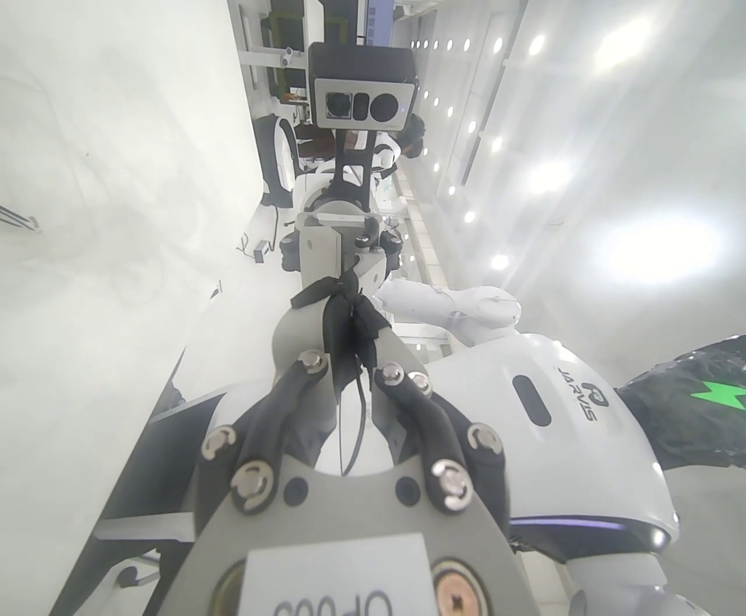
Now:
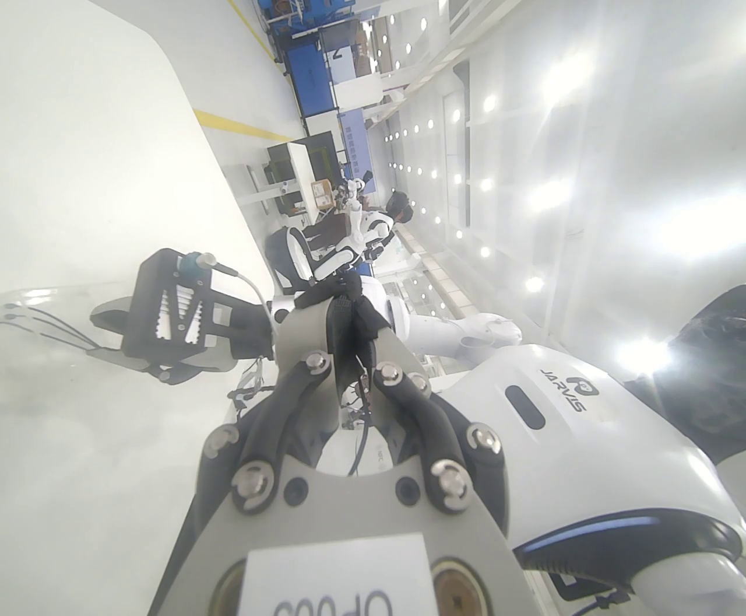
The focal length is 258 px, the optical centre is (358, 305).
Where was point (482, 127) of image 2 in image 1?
[518, 72]
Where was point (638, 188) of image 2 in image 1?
[627, 198]
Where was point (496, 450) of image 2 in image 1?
on the gripper
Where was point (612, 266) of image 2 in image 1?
[571, 265]
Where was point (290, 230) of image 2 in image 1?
[280, 121]
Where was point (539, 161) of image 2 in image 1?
[556, 137]
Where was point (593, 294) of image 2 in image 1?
[545, 285]
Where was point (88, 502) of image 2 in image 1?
out of view
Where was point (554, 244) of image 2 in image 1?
[533, 229]
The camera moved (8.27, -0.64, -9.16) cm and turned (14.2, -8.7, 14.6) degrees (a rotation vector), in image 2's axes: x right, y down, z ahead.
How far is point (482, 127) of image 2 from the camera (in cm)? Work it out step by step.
Match in image 1: (518, 72)
Lens distortion: small
With the camera's turn undone = (518, 72) rotated by (-14.2, 8.7, -14.6) degrees = (488, 123)
Parallax in x = 488 - 482 = 6 px, too small to triangulate
Estimated depth ≈ 503.7 cm
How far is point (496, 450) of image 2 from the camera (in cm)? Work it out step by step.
Match in image 1: it moves with the camera, so can't triangulate
Estimated depth ≈ 7.1 cm
